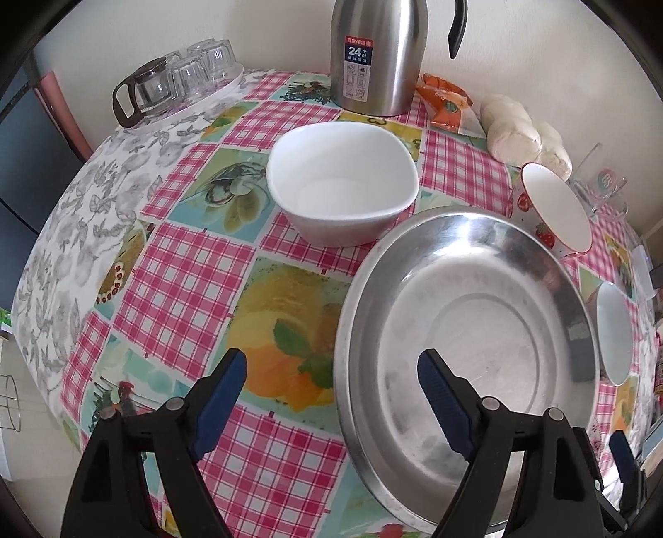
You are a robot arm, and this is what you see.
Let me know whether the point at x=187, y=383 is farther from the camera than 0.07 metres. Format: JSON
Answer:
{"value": true}
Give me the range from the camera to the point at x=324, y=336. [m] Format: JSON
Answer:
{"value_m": 0.188}
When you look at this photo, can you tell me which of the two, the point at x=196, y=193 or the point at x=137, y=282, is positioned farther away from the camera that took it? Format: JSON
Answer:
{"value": "point at x=196, y=193"}
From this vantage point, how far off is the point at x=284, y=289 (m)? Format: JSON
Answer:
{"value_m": 0.201}
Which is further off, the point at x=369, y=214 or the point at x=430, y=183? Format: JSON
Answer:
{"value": "point at x=430, y=183"}
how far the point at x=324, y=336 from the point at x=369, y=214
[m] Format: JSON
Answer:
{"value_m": 0.094}
